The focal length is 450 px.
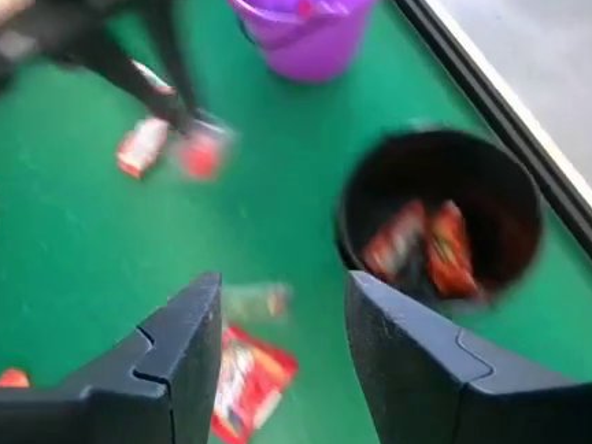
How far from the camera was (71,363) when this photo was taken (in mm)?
438

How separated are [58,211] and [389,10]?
45.9cm

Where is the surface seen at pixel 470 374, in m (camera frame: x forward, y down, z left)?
(0.063, 0.021, -0.024)

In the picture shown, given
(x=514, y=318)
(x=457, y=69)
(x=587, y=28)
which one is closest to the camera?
(x=514, y=318)

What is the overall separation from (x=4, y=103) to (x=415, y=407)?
654 millimetres

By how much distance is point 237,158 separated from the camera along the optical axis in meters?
0.498

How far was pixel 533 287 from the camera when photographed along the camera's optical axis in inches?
17.04

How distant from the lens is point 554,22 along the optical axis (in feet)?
4.850

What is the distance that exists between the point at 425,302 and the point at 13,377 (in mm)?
418

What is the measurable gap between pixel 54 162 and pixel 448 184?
44.5cm

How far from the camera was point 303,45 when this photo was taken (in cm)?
42.7

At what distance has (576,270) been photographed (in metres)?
0.435

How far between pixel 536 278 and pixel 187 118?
367mm

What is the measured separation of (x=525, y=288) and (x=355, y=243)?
6.31 inches

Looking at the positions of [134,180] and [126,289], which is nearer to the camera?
[126,289]

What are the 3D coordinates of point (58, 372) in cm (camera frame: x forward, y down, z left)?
(43.7, 15.4, 24.5)

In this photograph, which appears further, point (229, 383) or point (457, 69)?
point (457, 69)

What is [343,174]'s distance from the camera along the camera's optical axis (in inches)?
18.99

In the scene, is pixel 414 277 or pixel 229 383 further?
pixel 414 277

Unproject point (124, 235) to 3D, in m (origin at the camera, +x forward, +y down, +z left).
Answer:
(0.480, 0.014, 0.191)

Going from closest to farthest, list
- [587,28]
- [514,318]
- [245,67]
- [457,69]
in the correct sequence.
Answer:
1. [514,318]
2. [457,69]
3. [245,67]
4. [587,28]

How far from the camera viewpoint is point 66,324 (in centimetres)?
45.3

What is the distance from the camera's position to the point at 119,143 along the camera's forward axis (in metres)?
0.517
